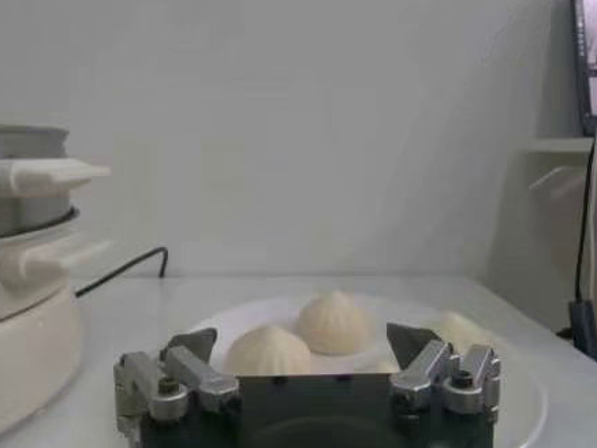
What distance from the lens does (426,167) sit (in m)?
0.717

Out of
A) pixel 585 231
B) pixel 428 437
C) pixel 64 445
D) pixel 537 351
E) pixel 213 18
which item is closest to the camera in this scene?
pixel 428 437

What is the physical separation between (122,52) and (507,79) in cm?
58.0

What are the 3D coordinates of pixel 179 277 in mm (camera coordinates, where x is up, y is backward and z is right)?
(-86, -711, -189)

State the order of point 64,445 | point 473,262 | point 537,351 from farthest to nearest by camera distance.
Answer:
point 473,262, point 537,351, point 64,445

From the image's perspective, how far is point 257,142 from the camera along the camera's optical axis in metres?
0.688

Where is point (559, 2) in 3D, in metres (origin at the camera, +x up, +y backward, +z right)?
(0.335, -0.692, 0.395)

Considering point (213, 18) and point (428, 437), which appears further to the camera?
point (213, 18)

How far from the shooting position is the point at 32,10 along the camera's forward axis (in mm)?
624

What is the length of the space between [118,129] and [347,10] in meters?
0.380

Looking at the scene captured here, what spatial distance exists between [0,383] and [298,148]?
49.8 centimetres

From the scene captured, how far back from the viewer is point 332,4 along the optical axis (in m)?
0.662

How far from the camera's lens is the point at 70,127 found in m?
0.660

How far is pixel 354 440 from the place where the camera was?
5.01 inches

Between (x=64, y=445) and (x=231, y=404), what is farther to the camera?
(x=64, y=445)

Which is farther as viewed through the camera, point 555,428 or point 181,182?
point 181,182

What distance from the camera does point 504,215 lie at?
74.0 cm

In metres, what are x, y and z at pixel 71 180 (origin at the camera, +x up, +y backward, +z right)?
(0.031, -0.325, -0.165)

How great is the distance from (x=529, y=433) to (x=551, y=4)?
651mm

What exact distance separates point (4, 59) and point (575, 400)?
31.32 inches

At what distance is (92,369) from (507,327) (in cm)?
46.1

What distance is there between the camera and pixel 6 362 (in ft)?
1.005

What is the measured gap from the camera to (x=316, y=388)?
15.6cm
